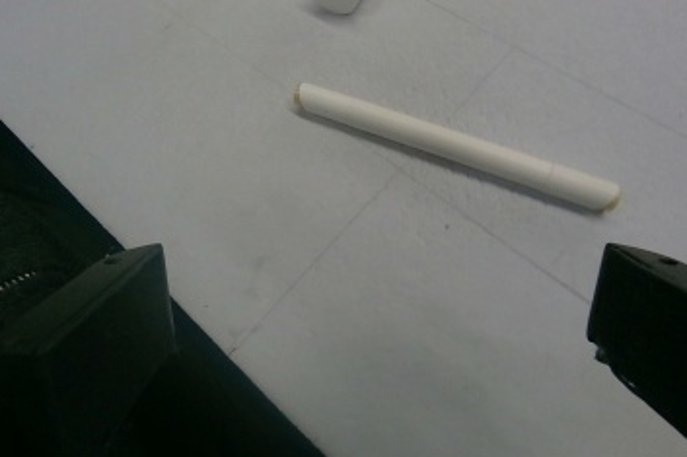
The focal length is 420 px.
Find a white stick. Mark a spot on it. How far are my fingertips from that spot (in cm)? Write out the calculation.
Where the fingertips would meet: at (373, 257), depth ≈ 11.2 cm
White stick: at (557, 179), depth ≈ 17.6 cm
Ahead = object depth − fingertip depth = 17.6 − 11.2 = 6.4 cm
Right of the fingertips ≈ 8.2 cm
Down from the fingertips ≈ -2.9 cm
Distance = √(ahead² + right² + down²) = √(6.4² + 8.2² + (-2.9)²) = 10.8 cm
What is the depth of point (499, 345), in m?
0.16
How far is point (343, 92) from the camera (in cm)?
21.3
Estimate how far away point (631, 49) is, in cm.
20.9
